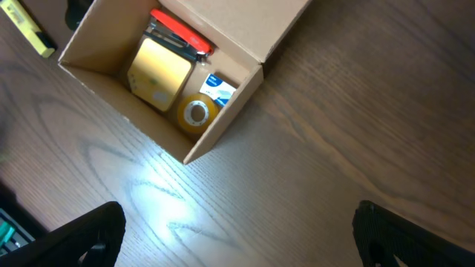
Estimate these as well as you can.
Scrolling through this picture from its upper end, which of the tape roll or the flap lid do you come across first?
the flap lid
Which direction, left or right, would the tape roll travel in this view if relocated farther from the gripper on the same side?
left
